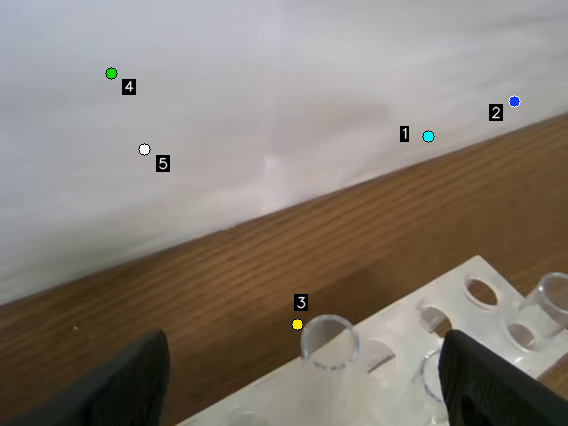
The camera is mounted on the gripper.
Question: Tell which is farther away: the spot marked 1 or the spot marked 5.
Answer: spot marked 1

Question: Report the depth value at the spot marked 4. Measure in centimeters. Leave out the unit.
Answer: 19

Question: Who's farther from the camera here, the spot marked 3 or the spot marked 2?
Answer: spot marked 2

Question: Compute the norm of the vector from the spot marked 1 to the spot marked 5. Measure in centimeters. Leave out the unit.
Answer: 25

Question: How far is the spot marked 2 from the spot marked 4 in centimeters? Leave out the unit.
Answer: 38

